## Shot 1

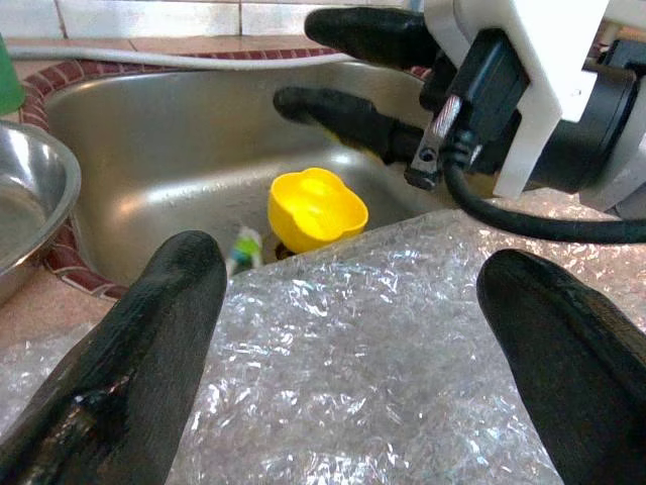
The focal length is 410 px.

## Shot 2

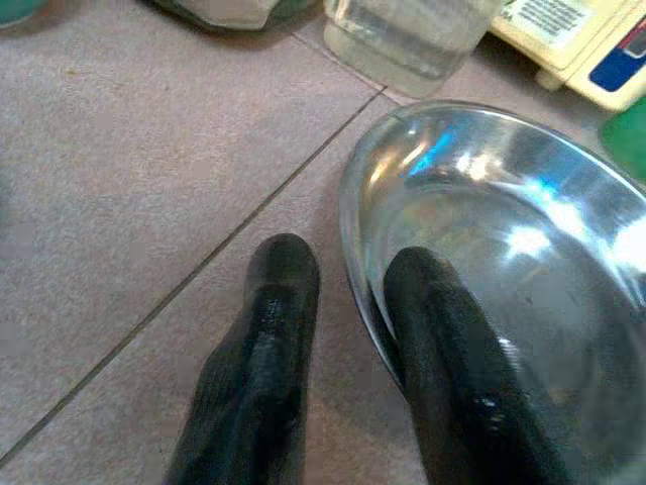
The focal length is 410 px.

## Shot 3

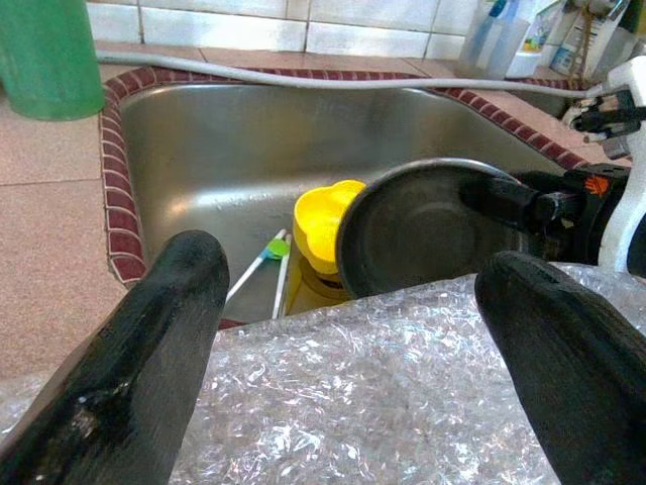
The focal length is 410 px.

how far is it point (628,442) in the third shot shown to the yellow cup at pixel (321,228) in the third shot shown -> It's about 0.359 metres.
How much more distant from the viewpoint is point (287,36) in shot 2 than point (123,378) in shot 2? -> 0.108 metres, approximately.
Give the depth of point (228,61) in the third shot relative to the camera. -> Roughly 0.442 metres.
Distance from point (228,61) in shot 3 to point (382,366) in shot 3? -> That's roughly 0.399 metres.
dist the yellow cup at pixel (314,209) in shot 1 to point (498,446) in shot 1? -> My estimate is 0.319 metres.
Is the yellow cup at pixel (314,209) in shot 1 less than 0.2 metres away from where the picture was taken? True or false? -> False
